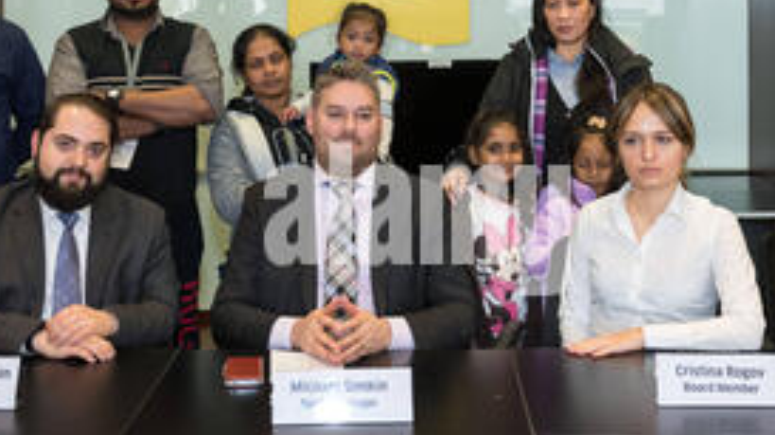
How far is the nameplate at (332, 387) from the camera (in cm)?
218.9
